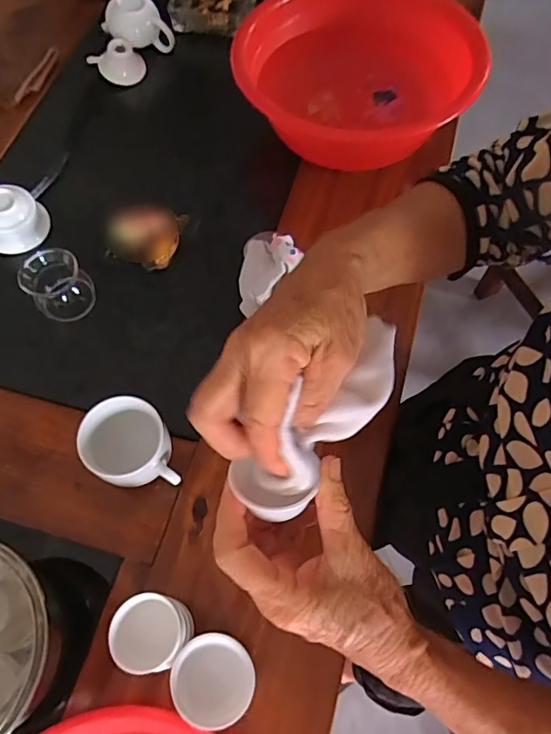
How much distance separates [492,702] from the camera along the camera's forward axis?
25.1 centimetres

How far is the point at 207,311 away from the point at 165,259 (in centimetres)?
9.2

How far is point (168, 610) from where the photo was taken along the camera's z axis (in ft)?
1.277

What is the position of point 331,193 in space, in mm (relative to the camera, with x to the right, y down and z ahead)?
(71, -218, 653)

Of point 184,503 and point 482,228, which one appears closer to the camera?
point 482,228

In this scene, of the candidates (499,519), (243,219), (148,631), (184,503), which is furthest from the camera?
(243,219)

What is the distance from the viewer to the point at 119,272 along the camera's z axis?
614mm

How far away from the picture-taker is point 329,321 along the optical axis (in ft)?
0.847

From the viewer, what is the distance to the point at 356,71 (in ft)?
2.285

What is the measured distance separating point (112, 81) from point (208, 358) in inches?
19.35

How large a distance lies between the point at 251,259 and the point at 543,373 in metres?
0.360

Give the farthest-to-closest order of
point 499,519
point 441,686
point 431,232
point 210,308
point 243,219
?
point 243,219 > point 210,308 > point 431,232 > point 499,519 > point 441,686

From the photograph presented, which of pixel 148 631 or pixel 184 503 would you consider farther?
pixel 184 503

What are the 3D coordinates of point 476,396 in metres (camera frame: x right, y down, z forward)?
(0.160, 0.024, 0.401)

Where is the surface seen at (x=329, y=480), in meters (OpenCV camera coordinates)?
(0.030, 0.063, 0.278)

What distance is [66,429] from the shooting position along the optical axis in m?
0.523

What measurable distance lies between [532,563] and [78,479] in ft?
1.338

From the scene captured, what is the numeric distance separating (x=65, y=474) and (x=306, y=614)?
1.115 ft

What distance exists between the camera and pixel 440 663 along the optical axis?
25.9cm

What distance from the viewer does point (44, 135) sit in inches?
27.41

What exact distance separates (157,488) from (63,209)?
0.386 meters

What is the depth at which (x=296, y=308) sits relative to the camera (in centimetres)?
25.6

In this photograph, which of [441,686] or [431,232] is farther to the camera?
[431,232]
